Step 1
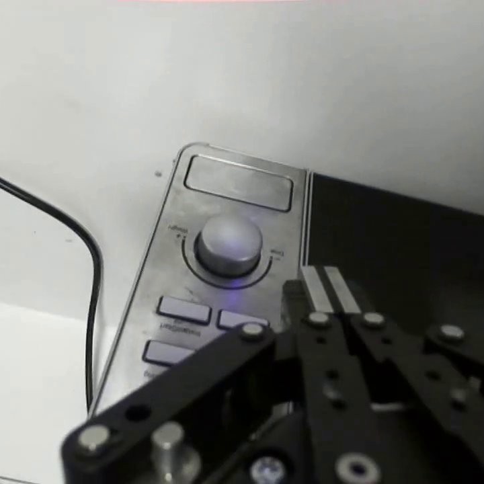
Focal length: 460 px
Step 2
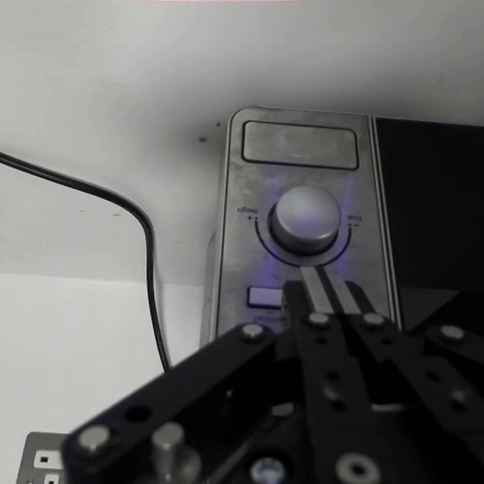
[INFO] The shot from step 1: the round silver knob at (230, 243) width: 3.2 cm.
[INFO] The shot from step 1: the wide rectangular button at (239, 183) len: 5.9 cm.
